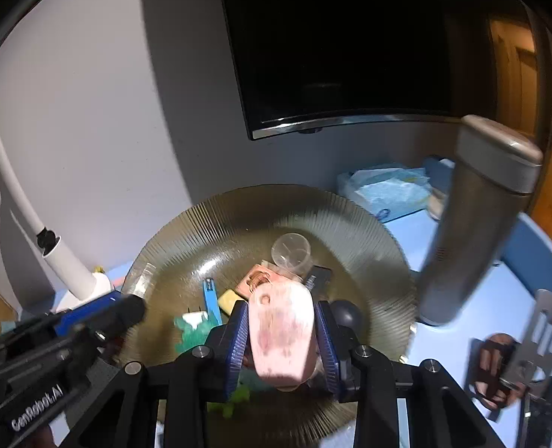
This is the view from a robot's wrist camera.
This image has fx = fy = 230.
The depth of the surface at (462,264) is 6.0 inches.
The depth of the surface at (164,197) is 12.5 inches.
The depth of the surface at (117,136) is 9.5 inches.
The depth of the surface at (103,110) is 8.4 inches.
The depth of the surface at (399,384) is 2.3 inches.
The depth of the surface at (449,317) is 7.4 inches.
